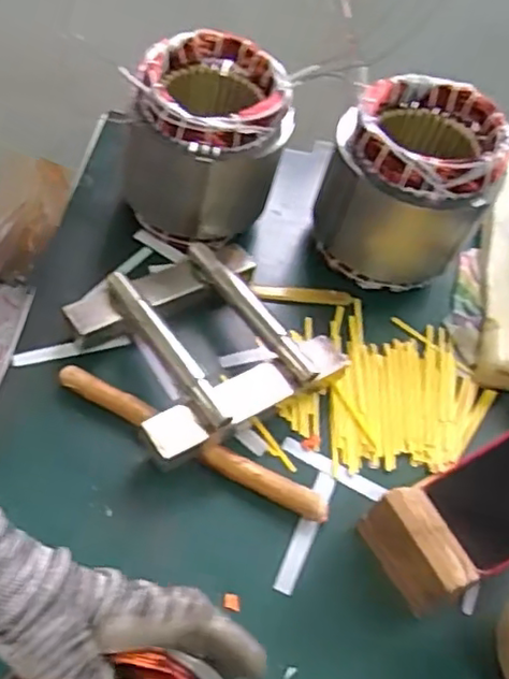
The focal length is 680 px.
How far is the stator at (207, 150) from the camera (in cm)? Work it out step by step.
Opposite edges: (211, 29), (211, 245)
True size ≈ 21.8 cm
Apparent size = 245 − 29 = 216 px
Depth = focal length × true size / apparent size = 680 × 21.8 / 216 = 68.6 cm
